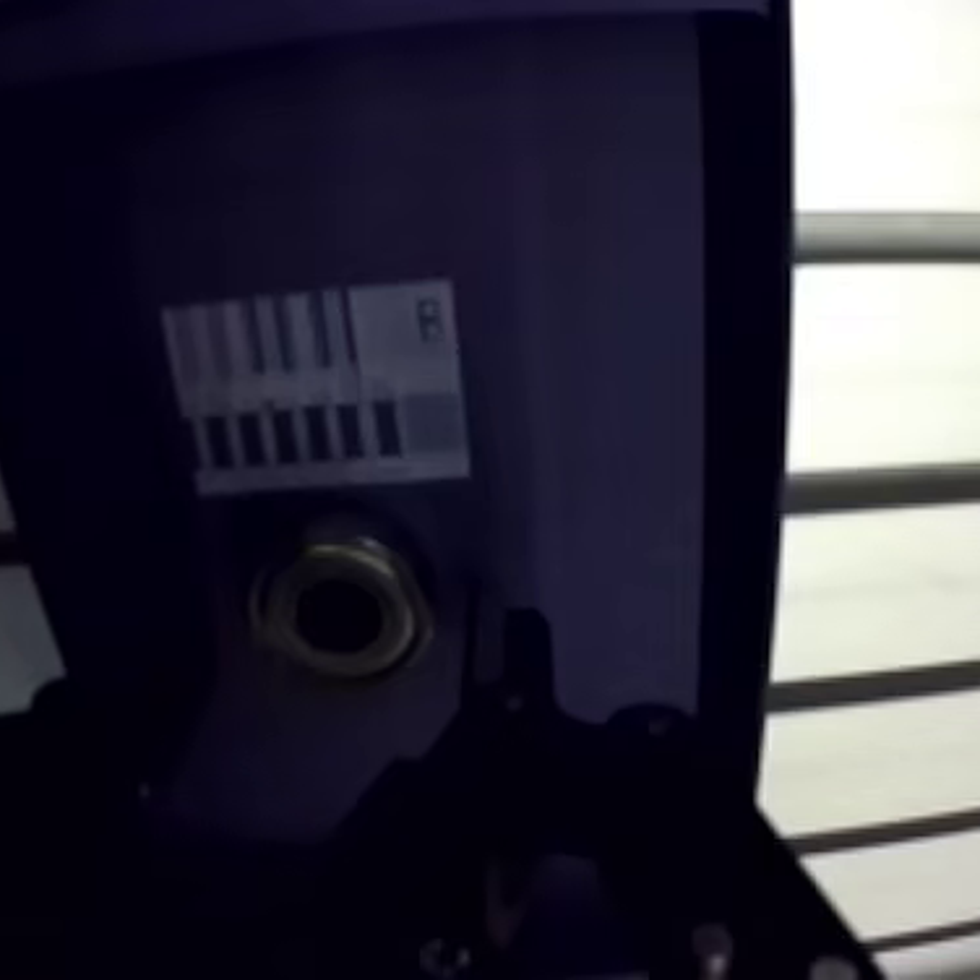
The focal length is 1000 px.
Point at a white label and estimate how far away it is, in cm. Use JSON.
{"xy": [314, 371], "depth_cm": 16.6}
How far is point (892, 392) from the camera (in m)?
0.18
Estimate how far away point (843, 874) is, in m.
0.24
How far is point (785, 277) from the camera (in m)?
0.14
